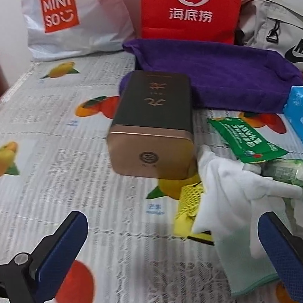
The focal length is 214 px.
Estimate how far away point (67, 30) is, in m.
0.340
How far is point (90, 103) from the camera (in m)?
0.305
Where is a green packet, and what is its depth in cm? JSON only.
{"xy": [246, 141], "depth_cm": 23.1}
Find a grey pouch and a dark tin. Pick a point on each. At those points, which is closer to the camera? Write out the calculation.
Grey pouch: at (291, 38), depth ≈ 41.9 cm
Dark tin: at (154, 125), depth ≈ 19.1 cm
Depths: 19.1 < 41.9
Closer: dark tin
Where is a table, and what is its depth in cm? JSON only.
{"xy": [4, 190], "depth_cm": 19.1}
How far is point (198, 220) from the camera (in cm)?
16.3
